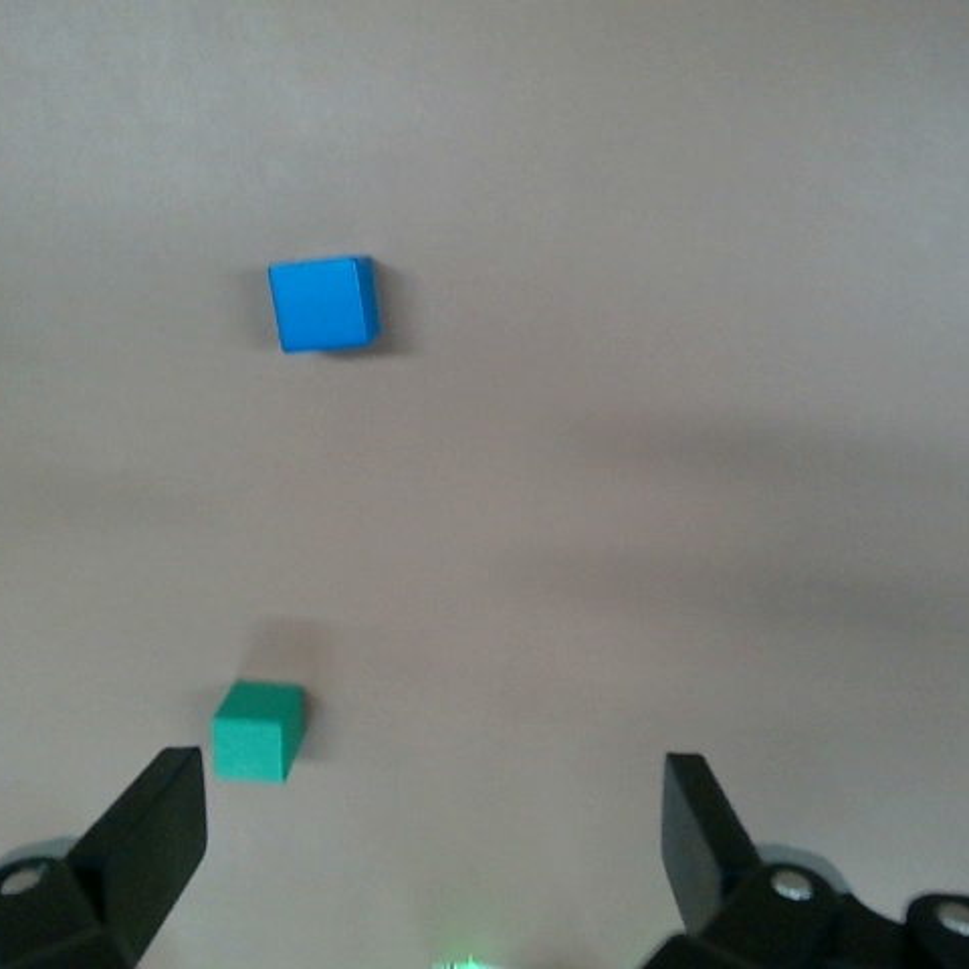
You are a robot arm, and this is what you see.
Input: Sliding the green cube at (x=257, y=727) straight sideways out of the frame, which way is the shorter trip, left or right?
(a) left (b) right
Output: a
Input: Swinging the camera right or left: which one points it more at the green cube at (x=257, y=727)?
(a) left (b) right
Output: a
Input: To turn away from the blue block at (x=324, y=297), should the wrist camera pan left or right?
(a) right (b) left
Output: a
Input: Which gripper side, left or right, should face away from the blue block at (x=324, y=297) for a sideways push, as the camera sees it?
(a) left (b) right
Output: b
